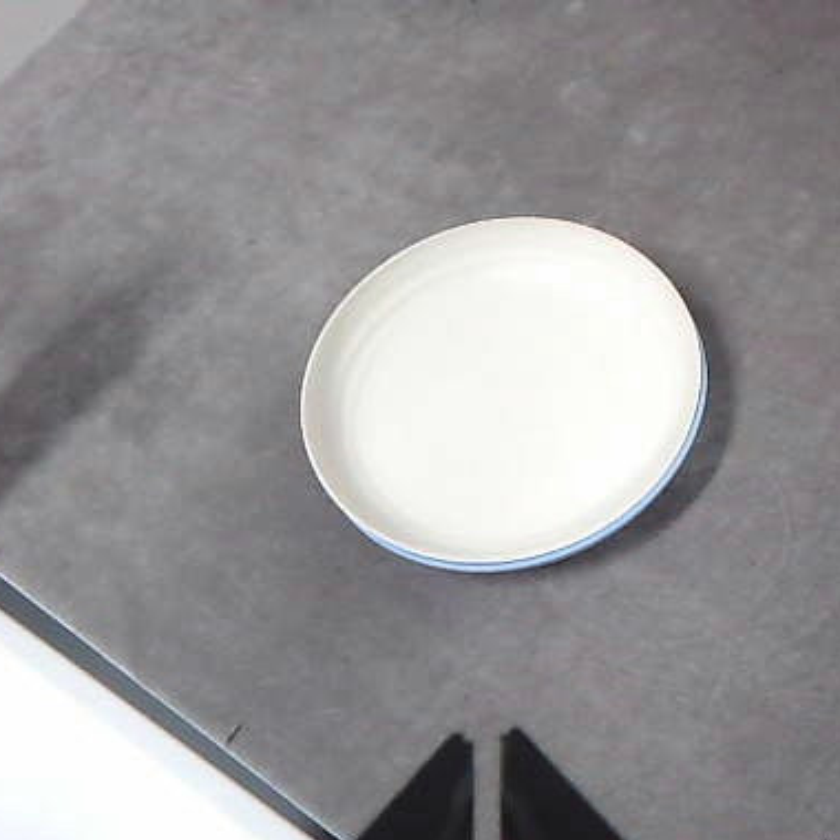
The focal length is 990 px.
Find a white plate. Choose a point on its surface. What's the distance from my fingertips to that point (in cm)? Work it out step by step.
Where the fingertips would meet: at (489, 766), depth ≈ 12.3 cm
White plate: at (505, 381), depth ≈ 51.9 cm
Ahead = object depth − fingertip depth = 51.9 − 12.3 = 39.6 cm
Right of the fingertips ≈ 1.1 cm
Down from the fingertips ≈ -10.6 cm
Distance = √(ahead² + right² + down²) = √(39.6² + 1.1² + (-10.6)²) = 41.0 cm
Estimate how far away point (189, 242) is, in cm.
64.3
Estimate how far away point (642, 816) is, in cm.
40.8
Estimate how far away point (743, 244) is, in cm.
53.6
